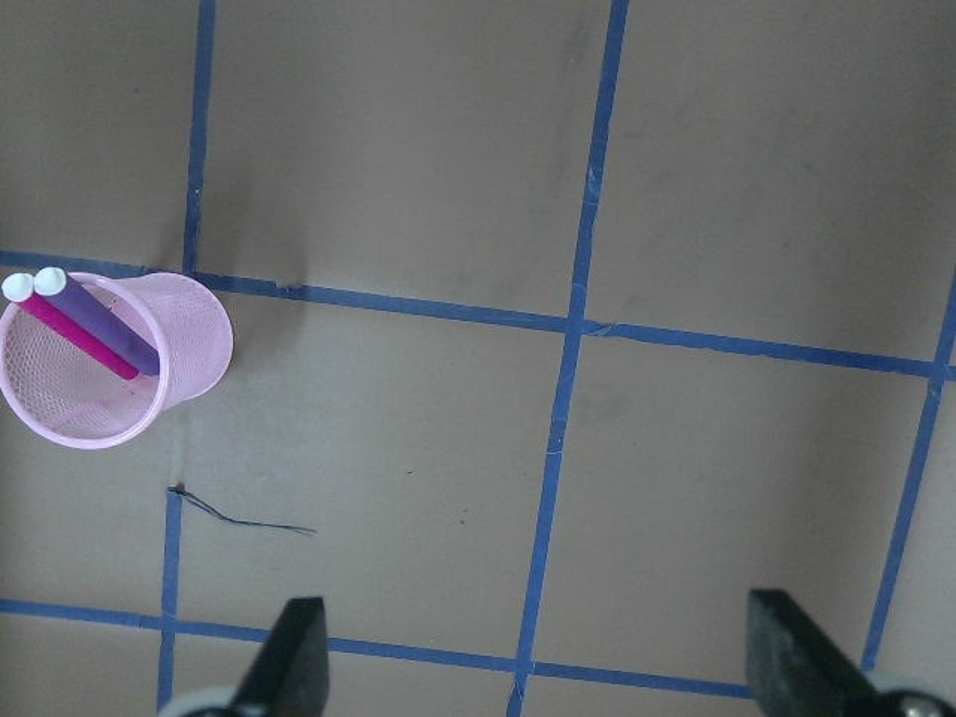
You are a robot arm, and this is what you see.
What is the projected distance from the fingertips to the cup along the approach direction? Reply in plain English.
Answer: The forward distance from the fingertips along the approach axis to the cup is 235 mm.
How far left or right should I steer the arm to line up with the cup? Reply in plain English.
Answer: The lateral shift required before the jaws line up with the cup is 175 mm left.
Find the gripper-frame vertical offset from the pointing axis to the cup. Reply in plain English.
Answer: In the tool frame, the up-or-down offset from the tool line to the cup is 38 mm up.
